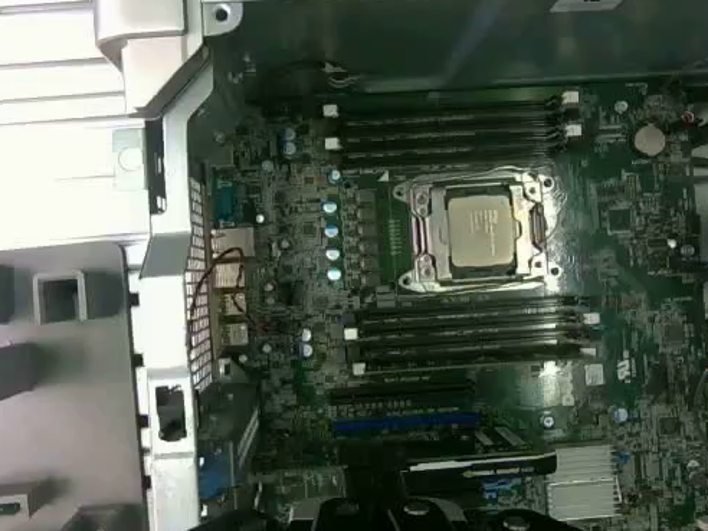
What's the distance from my viewpoint to the surface at column 547, row 357 (inches)? Format: JSON
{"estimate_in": 14.3}
In this picture, how far from the camera is the processor socket (inches)? Format: JSON
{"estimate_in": 14.0}
How far does the camera sit from the surface at column 454, row 386 (inches)? Format: JSON
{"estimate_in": 14.1}
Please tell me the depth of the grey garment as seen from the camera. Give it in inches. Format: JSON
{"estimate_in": null}
